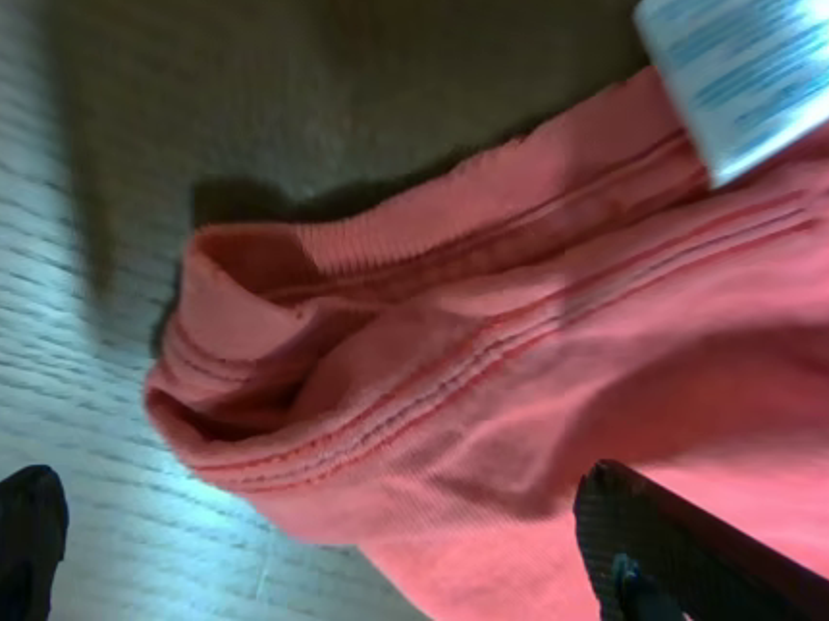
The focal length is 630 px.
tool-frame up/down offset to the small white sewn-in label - up: 6.4 cm
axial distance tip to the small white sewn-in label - 3.6 cm
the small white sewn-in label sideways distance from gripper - right: 7.3 cm
